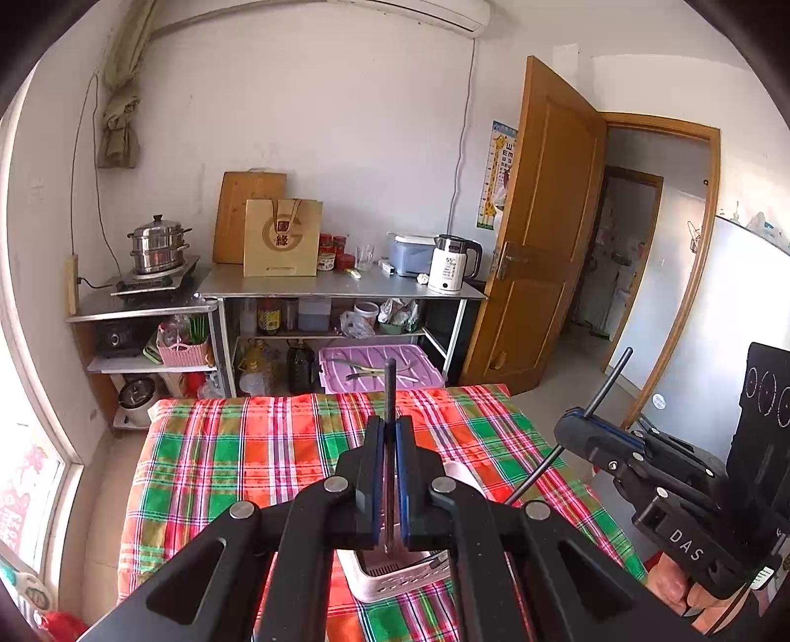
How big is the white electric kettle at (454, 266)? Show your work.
Physical span ≈ 23.2 cm
Endpoints: (451, 292), (459, 237)
Apparent span = sqrt((459 - 451)^2 + (292 - 237)^2) = 56 px
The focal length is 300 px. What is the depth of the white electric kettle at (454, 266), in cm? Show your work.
Distance = focal length * physical span / apparent span = 300 * 23.2 / 56 = 124.3 cm
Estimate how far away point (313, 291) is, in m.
1.08
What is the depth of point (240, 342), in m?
1.36
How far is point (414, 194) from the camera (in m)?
1.42
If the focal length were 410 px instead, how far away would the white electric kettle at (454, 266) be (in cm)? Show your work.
Distance = focal length * physical span / apparent span = 410 * 23.2 / 56 = 169.9 cm
